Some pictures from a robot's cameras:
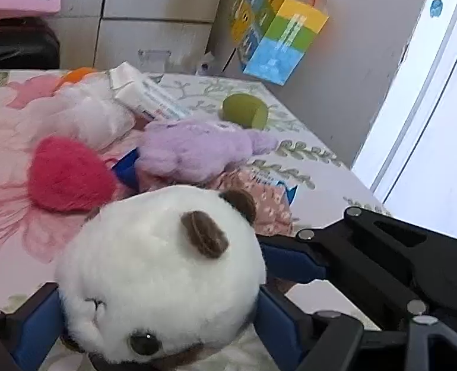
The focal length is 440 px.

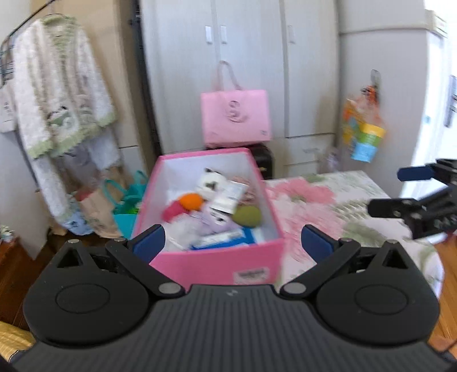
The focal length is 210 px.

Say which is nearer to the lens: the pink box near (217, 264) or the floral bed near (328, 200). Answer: The pink box
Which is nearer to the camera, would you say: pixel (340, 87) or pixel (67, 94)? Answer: Pixel (67, 94)
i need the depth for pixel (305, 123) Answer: Around 118.1 cm
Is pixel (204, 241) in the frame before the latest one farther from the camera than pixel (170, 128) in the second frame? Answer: No
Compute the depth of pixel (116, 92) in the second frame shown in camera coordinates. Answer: Around 101.4 cm
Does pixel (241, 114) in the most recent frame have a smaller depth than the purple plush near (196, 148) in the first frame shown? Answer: No
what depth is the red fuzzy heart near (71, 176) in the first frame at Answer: Around 27.3 cm
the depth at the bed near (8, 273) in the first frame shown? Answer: Around 23.3 cm
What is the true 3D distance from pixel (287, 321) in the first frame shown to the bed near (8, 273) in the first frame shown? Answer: Around 18.6 cm
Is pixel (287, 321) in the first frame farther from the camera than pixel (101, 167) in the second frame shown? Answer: No
